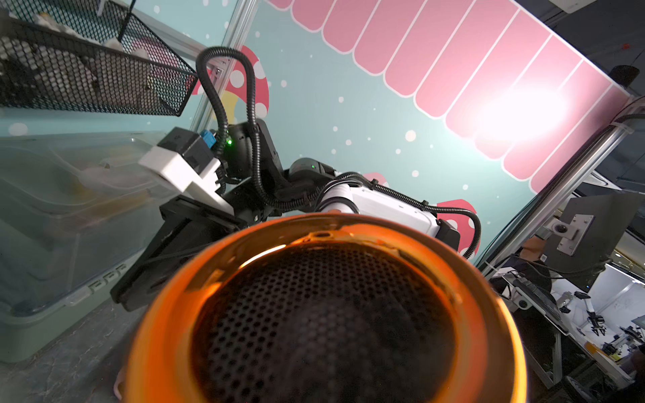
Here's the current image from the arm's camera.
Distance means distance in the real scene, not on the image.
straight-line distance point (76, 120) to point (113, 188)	8.2 inches
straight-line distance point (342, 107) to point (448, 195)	16.3 inches
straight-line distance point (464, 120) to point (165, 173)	28.5 inches
